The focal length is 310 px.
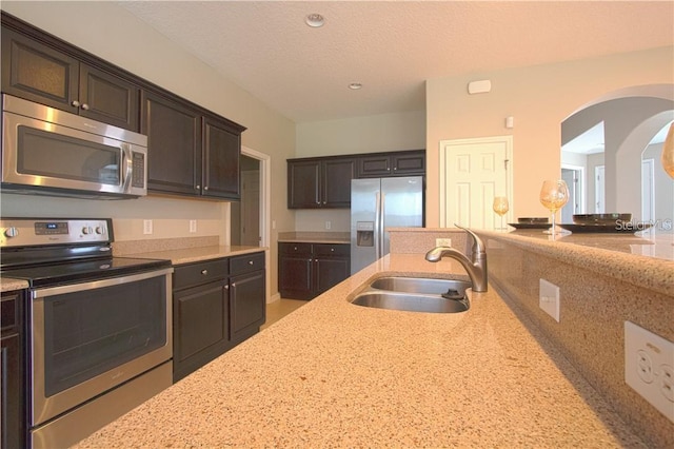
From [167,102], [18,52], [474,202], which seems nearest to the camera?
[18,52]

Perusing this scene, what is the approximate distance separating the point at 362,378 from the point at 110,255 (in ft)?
6.94

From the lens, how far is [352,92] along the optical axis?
13.0ft

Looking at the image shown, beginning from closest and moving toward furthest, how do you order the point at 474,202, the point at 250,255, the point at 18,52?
1. the point at 18,52
2. the point at 250,255
3. the point at 474,202

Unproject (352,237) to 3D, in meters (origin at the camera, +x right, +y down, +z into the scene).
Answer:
(0.20, 0.17, 4.14)

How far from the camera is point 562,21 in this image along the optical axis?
8.40 feet

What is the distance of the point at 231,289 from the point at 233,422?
222 cm

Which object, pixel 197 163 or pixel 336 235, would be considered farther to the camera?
pixel 336 235

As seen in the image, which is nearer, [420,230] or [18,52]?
[18,52]

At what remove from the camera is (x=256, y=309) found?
2.86m

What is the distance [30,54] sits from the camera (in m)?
1.49

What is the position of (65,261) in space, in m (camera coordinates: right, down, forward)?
(-1.47, 0.20, 1.70)

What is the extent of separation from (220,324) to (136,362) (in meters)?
0.75

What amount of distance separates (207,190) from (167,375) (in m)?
1.41

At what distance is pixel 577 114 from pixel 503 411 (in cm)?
590

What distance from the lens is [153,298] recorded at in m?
1.78

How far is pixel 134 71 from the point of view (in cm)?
239

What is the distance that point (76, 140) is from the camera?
64.7 inches

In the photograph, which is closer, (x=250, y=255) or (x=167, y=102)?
(x=167, y=102)

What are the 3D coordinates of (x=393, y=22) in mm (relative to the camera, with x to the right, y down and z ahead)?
(462, -1652, 2570)

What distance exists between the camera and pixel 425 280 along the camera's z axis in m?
1.53

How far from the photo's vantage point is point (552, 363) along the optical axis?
57 centimetres

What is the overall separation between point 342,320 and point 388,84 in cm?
354
